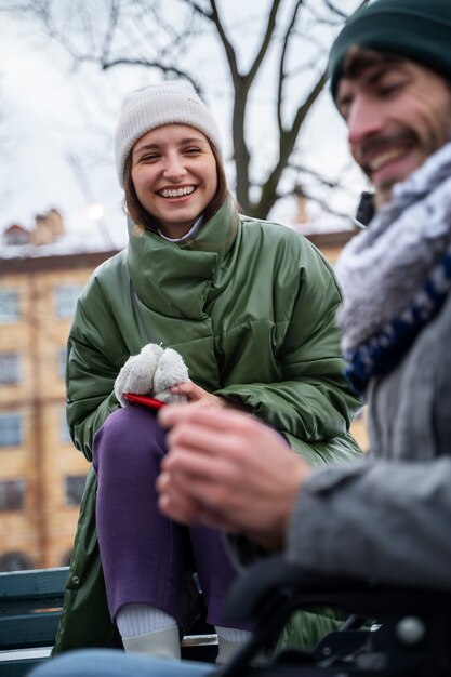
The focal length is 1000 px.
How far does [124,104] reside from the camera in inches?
124

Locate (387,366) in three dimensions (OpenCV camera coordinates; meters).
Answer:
(0.21, 0.04, 1.29)

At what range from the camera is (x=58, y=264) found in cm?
1972

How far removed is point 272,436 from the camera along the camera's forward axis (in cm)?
116

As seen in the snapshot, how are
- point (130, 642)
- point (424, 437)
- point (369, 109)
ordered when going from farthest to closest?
point (130, 642) → point (369, 109) → point (424, 437)

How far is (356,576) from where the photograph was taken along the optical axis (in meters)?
1.13

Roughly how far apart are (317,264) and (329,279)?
57 millimetres

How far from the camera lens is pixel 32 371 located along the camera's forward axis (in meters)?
24.3

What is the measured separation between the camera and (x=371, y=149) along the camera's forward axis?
139cm

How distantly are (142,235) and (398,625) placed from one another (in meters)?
1.96

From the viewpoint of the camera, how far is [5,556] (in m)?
26.1

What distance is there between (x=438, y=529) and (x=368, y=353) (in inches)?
13.6

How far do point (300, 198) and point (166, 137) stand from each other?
6427 millimetres

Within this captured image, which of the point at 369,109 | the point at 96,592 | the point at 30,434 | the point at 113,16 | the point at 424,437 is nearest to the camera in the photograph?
the point at 424,437

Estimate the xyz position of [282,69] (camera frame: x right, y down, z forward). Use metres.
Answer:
(0.49, -2.30, 8.55)

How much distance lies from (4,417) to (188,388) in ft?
83.4

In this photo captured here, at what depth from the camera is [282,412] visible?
2.50 meters

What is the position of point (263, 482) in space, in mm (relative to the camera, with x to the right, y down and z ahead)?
(43, 163, 1130)

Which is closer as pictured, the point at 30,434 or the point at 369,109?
the point at 369,109

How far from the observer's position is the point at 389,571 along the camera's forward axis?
104cm

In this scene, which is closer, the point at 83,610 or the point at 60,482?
the point at 83,610

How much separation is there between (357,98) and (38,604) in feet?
8.17

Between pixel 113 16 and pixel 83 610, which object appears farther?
pixel 113 16
